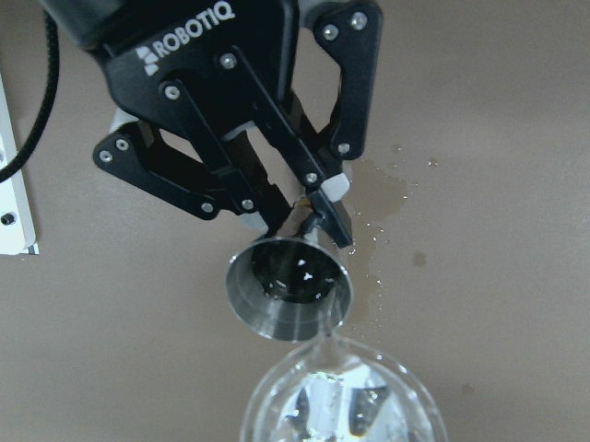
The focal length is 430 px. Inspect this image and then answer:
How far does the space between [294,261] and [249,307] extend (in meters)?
0.025

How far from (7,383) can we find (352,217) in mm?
467

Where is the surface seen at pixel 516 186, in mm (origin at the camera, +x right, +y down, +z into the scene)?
(174, -26, 335)

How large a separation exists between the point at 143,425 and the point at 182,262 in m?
0.230

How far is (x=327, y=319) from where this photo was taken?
16.5cm

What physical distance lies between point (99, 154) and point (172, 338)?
311 mm

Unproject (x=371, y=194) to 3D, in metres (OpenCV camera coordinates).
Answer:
(0.063, -0.021, 0.357)

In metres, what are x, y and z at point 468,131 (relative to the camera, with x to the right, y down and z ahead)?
(0.132, -0.068, 0.327)

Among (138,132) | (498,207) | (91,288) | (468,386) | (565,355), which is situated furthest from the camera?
(91,288)

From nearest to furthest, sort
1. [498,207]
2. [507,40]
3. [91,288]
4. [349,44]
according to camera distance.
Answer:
[349,44] → [507,40] → [498,207] → [91,288]

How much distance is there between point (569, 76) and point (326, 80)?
17.3 centimetres

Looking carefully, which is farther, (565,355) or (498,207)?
(565,355)

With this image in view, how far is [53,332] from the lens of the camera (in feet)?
1.545

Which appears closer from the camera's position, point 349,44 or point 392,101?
point 349,44

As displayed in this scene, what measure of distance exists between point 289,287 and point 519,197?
24.9 centimetres

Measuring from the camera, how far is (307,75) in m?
0.332

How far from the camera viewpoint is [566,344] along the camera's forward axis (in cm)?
37.6

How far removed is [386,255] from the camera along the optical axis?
1.228ft

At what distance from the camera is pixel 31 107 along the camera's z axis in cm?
37.9

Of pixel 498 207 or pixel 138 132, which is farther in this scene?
pixel 498 207

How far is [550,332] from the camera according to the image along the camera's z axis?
1.230 ft

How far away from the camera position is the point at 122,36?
149mm

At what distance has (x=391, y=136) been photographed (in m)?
0.338
